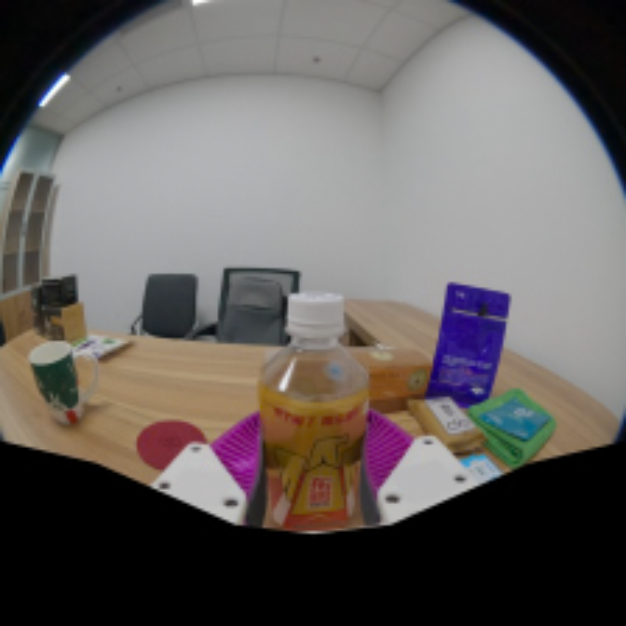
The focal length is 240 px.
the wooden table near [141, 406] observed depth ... 10.3 in
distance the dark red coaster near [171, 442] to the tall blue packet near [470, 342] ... 17.3 in
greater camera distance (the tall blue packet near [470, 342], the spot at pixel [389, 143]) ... the spot at pixel [389, 143]
